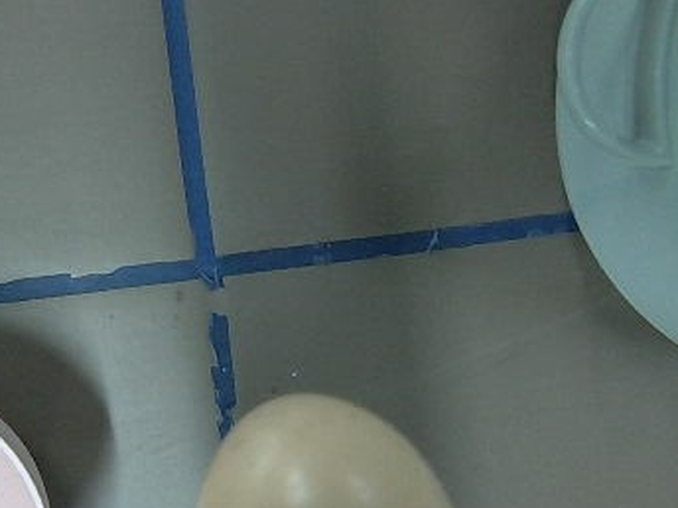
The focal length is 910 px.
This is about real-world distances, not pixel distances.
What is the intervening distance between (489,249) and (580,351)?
0.066m

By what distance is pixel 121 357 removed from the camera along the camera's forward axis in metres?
0.415

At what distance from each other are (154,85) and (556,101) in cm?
17.5

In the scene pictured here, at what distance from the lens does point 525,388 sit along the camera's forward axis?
440 millimetres

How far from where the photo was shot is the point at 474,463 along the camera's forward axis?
1.443ft

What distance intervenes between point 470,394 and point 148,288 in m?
0.159

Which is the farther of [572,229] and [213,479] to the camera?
[572,229]

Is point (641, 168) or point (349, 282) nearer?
point (641, 168)

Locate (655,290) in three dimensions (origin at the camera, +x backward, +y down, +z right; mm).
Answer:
(-375, 15, 126)

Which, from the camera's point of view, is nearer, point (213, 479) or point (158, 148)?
point (213, 479)

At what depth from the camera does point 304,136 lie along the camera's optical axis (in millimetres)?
416

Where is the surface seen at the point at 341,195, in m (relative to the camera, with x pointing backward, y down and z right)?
(-0.421, -0.027, 0.001)

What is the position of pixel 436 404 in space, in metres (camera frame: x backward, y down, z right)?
(-0.435, 0.072, 0.046)

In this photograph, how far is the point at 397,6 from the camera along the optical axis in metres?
0.416

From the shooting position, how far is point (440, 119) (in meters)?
0.423

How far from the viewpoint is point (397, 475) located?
0.479ft

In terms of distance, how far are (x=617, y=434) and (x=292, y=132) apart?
0.212 metres

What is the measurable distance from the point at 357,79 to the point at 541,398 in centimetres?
17.4

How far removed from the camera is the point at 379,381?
431 mm

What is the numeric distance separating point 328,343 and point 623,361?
14.1cm

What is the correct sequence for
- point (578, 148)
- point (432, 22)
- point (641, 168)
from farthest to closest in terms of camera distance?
point (432, 22)
point (578, 148)
point (641, 168)

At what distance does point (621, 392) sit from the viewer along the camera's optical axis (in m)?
0.445

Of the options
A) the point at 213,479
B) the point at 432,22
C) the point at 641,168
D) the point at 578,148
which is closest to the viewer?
the point at 213,479
